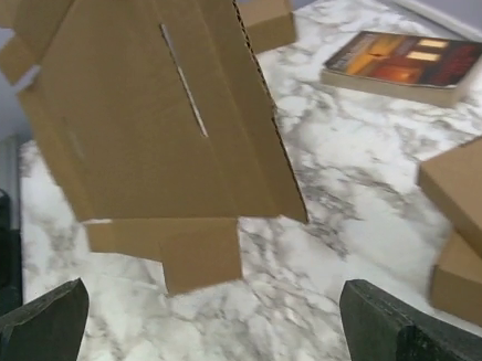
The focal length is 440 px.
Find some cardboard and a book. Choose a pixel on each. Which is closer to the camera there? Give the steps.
Cardboard: pixel (269, 19), depth ≈ 73.4 cm
Book: pixel (431, 71), depth ≈ 58.0 cm
Comparison: 58.0 < 73.4
Closer to the camera: book
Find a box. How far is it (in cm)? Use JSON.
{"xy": [146, 99], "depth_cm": 21.6}
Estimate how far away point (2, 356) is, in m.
0.093
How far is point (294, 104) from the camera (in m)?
0.655
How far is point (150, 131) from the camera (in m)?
0.229
